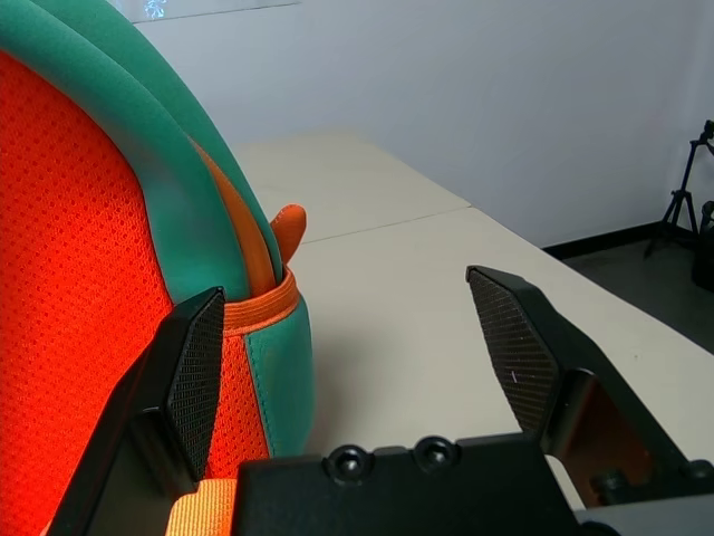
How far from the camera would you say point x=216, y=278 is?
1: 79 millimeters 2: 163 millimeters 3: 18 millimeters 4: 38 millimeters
2
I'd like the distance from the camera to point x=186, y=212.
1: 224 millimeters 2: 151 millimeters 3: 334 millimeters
2
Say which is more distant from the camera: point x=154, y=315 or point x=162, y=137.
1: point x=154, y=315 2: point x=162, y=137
1
